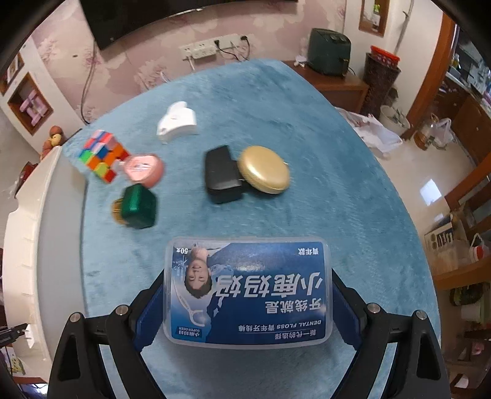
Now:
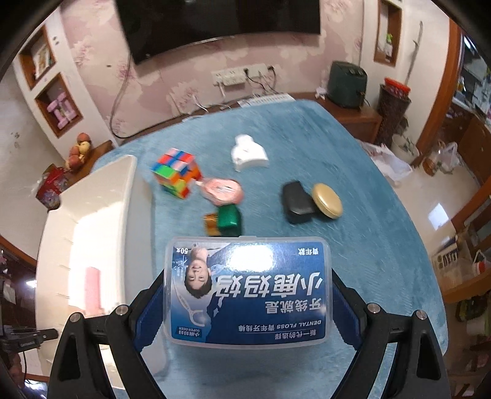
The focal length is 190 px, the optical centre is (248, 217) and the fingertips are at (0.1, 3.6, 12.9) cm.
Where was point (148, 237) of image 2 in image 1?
[77, 229]
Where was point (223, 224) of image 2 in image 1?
[124, 211]
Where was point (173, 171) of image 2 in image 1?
[91, 154]
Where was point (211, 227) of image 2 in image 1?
[118, 215]
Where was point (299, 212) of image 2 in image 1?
[220, 188]
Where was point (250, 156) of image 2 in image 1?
[178, 123]
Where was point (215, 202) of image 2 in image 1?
[132, 183]
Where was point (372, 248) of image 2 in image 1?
[336, 236]
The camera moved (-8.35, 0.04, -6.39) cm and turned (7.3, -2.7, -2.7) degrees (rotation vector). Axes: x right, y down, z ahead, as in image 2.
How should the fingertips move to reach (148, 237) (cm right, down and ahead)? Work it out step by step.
Match in image 1: (77, 229)
Lens distortion: too large to triangulate
Estimated depth ≈ 25.1 cm
Right of the camera ≈ -14.7 cm
Down from the camera ≈ 3.0 cm
From the fingertips = (right, down, depth) − fingertips = (-14.7, 3.0, 25.1) − (0.1, 3.6, 12.9) = (-14.8, -0.6, 12.2) cm
Between the fingers? no
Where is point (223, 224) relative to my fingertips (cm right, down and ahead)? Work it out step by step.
Match in image 1: (124, 211)
Lens distortion: too large to triangulate
Estimated depth ≈ 22.6 cm
Right of the camera = (x − centre x) × depth / focal length = (223 − 248) × 22.6 / 190 = -3.0 cm
Down from the camera = (y − centre y) × depth / focal length = (224 − 217) × 22.6 / 190 = 0.8 cm
From the fingertips = (right, down, depth) − fingertips = (-3.0, 0.8, 22.6) − (0.1, 3.6, 12.9) = (-3.1, -2.8, 9.7) cm
Between the fingers? no
